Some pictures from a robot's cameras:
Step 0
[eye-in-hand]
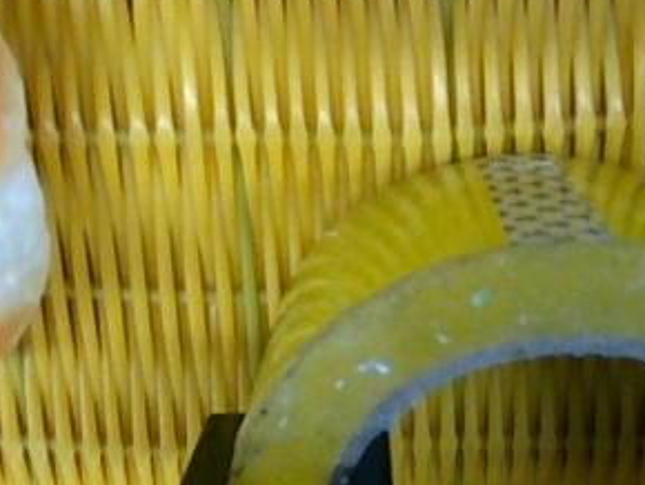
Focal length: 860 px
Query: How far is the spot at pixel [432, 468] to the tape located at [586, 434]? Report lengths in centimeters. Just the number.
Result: 3.4
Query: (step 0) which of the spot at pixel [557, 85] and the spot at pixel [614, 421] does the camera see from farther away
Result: spot at pixel [614, 421]
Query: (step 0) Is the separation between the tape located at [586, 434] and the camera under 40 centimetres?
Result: Yes.
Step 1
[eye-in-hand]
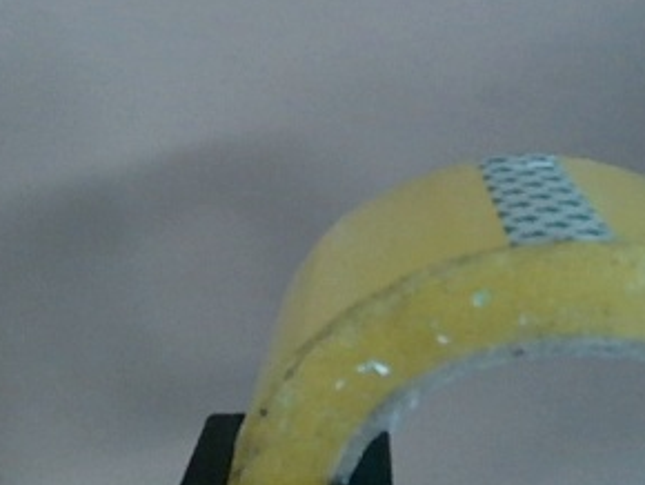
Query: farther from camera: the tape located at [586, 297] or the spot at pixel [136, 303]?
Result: spot at pixel [136, 303]
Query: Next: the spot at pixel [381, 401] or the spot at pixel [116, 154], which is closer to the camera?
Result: spot at pixel [381, 401]
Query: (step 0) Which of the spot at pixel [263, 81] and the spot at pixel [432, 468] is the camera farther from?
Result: spot at pixel [432, 468]
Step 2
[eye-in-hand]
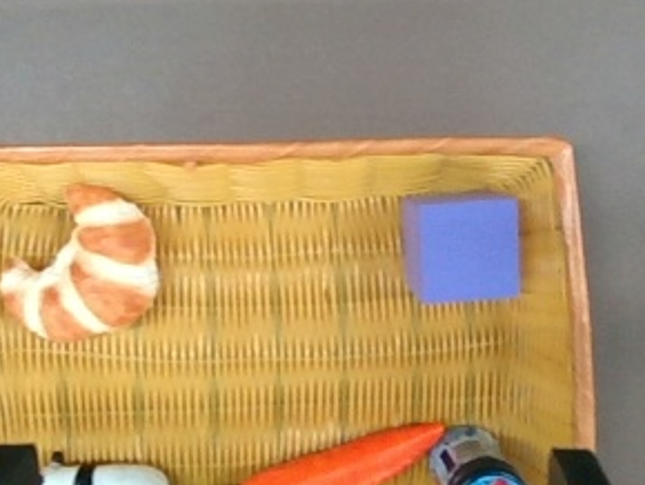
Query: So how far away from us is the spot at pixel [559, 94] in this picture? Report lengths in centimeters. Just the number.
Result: 58.0
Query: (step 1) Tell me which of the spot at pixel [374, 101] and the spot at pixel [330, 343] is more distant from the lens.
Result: spot at pixel [374, 101]
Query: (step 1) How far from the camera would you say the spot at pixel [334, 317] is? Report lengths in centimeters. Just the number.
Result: 12.6
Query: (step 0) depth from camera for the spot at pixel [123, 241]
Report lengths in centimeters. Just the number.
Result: 17.3
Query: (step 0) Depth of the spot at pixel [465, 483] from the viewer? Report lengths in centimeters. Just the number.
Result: 19.1
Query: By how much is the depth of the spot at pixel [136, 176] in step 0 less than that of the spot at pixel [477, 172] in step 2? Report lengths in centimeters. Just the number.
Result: 37.4
